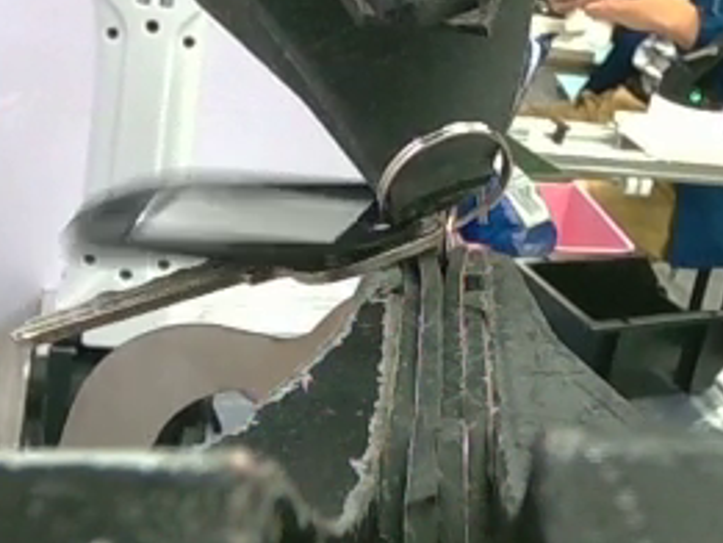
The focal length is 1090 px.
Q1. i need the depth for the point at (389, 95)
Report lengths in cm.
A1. The point at (389, 95) sits about 13.6 cm away.

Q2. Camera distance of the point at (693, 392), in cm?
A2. The point at (693, 392) sits about 89.1 cm away.

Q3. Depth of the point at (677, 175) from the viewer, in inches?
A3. Looks like 56.5 in.

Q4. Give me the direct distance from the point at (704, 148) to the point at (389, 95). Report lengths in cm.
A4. Roughly 139.9 cm.

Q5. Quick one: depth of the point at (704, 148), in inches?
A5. Close to 57.0 in.

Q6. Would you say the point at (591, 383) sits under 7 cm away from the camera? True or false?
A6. false

